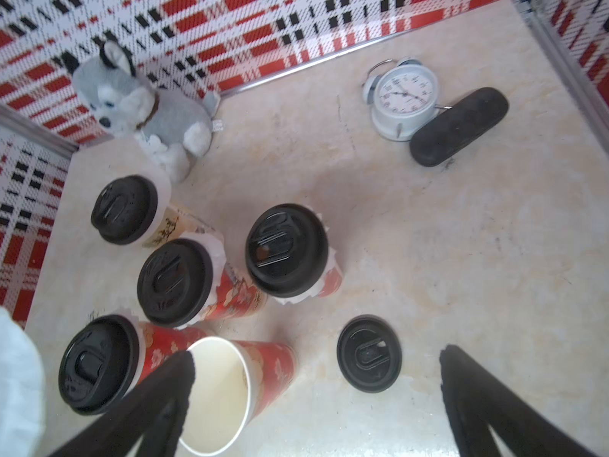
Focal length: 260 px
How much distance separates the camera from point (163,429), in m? 0.086
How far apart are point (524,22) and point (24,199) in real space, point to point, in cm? 117.3
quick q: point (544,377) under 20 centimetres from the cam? No
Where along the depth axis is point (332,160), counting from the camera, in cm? 48.5
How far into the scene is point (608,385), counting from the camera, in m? 0.280
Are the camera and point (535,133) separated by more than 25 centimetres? Yes
